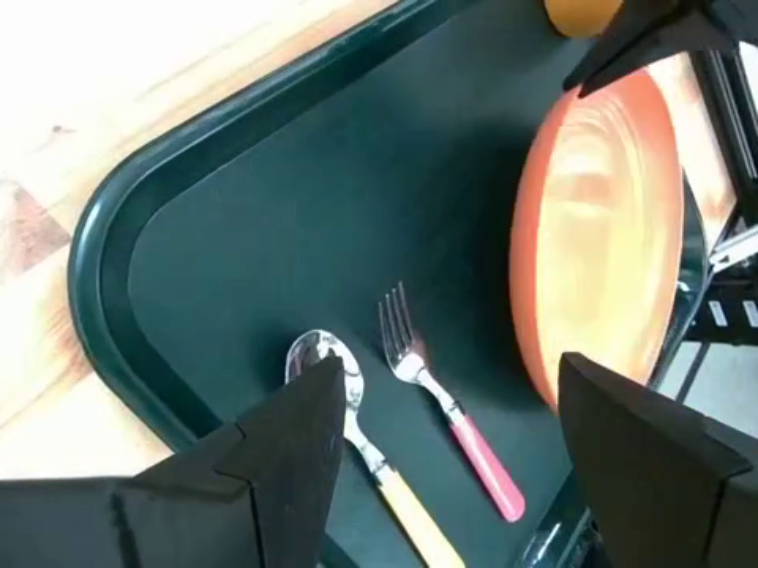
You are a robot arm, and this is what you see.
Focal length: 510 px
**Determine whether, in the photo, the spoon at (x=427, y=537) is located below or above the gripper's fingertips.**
below

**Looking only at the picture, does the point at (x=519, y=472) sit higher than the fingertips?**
no

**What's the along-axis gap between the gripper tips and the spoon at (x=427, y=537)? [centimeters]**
13.2 centimeters

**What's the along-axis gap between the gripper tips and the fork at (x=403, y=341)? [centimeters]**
16.6 centimeters

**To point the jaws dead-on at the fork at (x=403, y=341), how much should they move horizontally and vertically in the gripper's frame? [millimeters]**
10 millimeters left / 71 millimeters down

